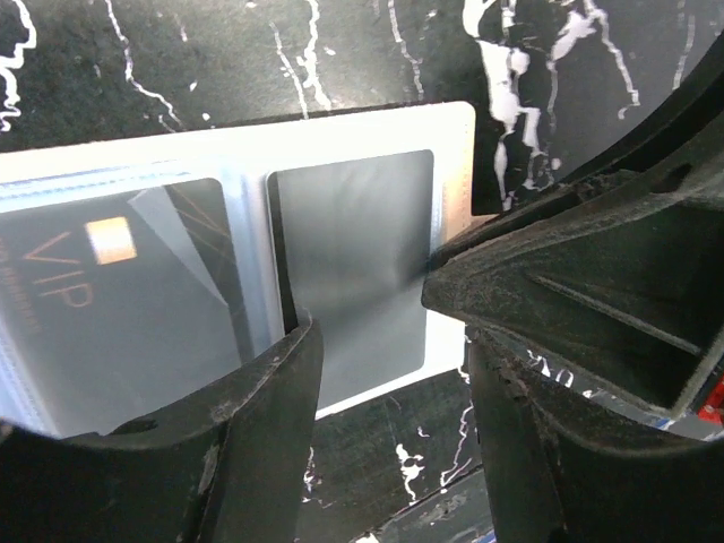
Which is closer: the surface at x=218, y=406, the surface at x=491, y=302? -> the surface at x=218, y=406
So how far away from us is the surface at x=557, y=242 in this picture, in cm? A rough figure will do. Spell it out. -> twelve centimetres
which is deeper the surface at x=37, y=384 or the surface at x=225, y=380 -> the surface at x=37, y=384
